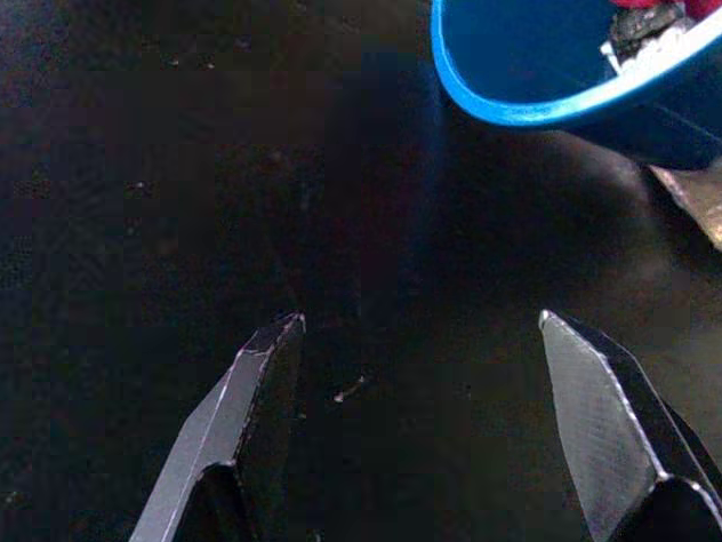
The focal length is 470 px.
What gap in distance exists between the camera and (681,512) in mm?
65

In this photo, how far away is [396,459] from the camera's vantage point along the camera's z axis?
18.9cm

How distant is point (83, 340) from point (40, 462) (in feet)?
0.129

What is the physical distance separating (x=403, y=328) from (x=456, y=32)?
0.296 metres

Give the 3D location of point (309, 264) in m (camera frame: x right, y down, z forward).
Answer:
(-0.025, -0.003, 0.224)

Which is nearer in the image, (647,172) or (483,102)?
(483,102)

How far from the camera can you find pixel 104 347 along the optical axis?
16.0 cm

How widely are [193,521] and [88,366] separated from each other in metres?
0.114

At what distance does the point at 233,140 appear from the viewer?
0.822 ft

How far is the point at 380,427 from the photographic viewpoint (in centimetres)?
19.3

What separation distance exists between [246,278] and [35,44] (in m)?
0.154

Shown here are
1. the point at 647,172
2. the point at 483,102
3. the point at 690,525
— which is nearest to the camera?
the point at 690,525

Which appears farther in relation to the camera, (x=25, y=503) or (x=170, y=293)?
(x=170, y=293)

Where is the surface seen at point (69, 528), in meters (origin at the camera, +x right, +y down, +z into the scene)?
(-0.080, 0.071, 0.129)

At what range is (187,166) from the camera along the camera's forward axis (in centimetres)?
22.4

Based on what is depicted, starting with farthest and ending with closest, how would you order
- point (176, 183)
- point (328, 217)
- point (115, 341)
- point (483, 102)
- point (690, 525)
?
1. point (483, 102)
2. point (328, 217)
3. point (176, 183)
4. point (115, 341)
5. point (690, 525)

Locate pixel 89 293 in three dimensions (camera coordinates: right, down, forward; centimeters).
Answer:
(-9.7, 0.8, 16.8)

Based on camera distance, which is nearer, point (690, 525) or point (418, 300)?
point (690, 525)

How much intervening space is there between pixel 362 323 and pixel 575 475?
13.6 centimetres

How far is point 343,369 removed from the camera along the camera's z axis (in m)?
0.200

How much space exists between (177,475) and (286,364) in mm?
33

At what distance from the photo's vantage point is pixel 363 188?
11.06 inches

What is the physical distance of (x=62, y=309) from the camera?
16.1cm
